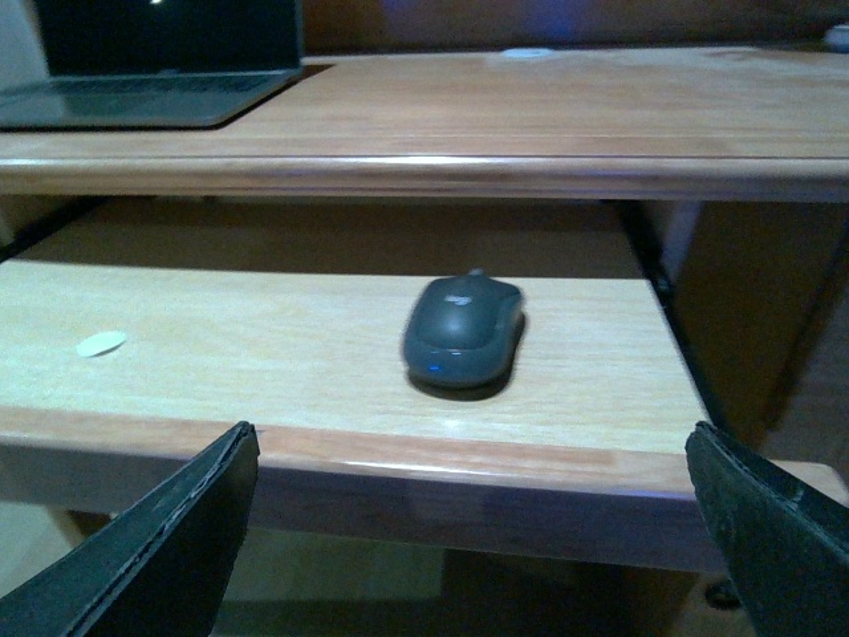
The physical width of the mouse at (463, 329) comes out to 0.058 m.
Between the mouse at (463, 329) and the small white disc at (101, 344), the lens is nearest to the mouse.
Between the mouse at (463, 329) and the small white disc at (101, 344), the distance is 0.225 m.
